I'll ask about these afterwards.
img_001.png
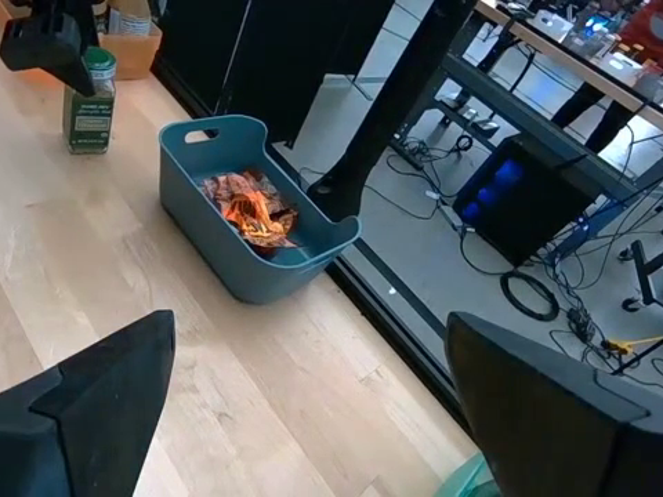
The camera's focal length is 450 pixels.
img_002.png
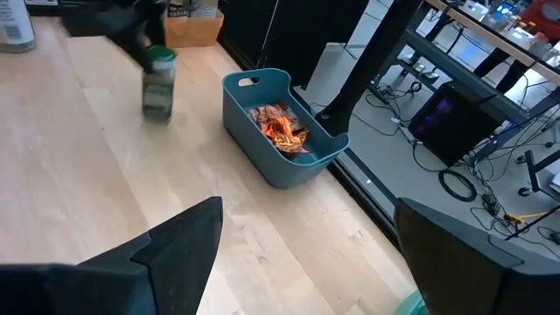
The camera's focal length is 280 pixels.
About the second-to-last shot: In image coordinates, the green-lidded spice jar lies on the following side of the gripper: left.
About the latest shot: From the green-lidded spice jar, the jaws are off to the right as seen in the photo.
